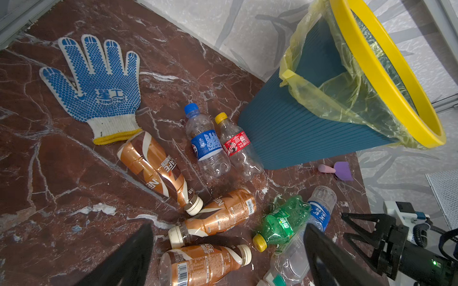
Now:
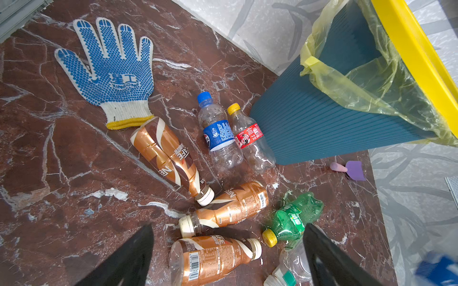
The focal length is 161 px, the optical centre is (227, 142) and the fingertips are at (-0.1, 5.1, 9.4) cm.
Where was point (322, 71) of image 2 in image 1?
[298, 83]
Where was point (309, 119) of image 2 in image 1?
[292, 127]
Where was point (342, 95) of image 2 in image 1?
[317, 106]
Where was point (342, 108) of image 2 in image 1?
[318, 118]
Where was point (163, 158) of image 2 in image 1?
[150, 171]
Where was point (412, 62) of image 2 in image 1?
[373, 76]
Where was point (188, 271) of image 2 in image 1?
[176, 282]
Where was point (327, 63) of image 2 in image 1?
[302, 75]
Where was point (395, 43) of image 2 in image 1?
[357, 60]
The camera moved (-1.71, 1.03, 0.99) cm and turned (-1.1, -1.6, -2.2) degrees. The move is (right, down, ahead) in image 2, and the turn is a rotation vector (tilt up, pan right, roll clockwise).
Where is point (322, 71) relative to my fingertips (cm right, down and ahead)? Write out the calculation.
Same point in image 1: (298, 83)
Lens distortion: small
Without the rotation = (298, 83) rotated by (1.1, 1.6, 2.2) degrees = (306, 82)
Shift in x = 306 − 322 = -16 px
Pixels from centre = 306 − 227 = 79 px
Depth = (focal length × move right − pixels from centre × move ahead) ÷ shift = (161 × (-1.71) − 79 × 0.99) ÷ (-16) = (-275.31 − 78.21) ÷ (-16) = -353.52 ÷ (-16) = 22.1 cm
Right of the camera ≈ 13.1 cm
Down from the camera ≈ -9.2 cm
Offset = (right, down, depth) − fingertips = (13.1, -9.2, 22.1) − (-0.1, 5.1, 9.4) = (13.2, -14.3, 12.7) cm
Would the fingertips close on that exact spot? no
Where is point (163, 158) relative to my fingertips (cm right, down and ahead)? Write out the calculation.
Same point in image 1: (150, 171)
Lens distortion: small
Without the rotation = (150, 171) rotated by (1.1, 1.6, 2.2) degrees = (155, 165)
Shift in x = 155 − 163 = -8 px, too small to triangulate
Estimated depth ≈ 24.6 cm
Right of the camera ≈ -9.8 cm
Down from the camera ≈ 2.2 cm
Offset = (right, down, depth) − fingertips = (-9.8, 2.2, 24.6) − (-0.1, 5.1, 9.4) = (-9.7, -2.9, 15.2) cm
Would the fingertips close on that exact spot? no
